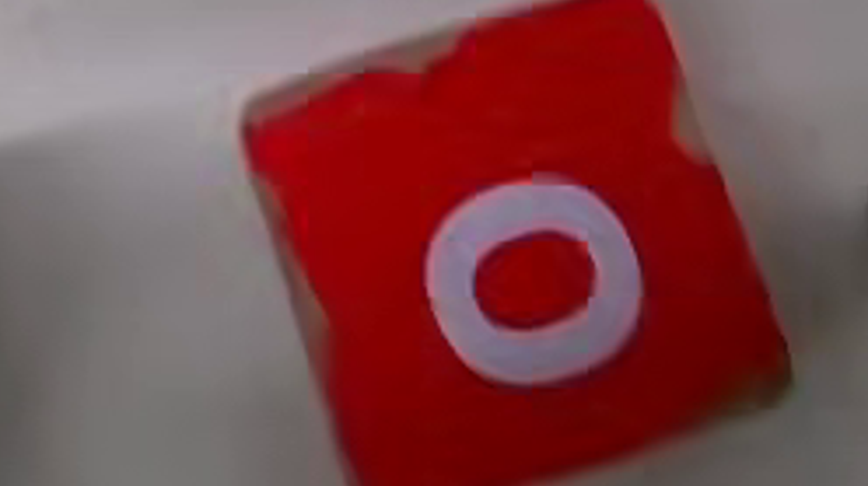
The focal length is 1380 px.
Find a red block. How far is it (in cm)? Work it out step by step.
Location: (530, 295)
Endpoints: (444, 35), (586, 467)
Apparent span = sqrt((586 - 444)^2 + (467 - 35)^2) = 455 px
Real span ≈ 3.3 cm
Distance from the camera = focal length * real span / apparent span = 1380 * 3.3 / 455 = 10.0 cm
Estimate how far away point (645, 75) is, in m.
0.101
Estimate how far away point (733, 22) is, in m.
0.105
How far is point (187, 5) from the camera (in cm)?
10.6
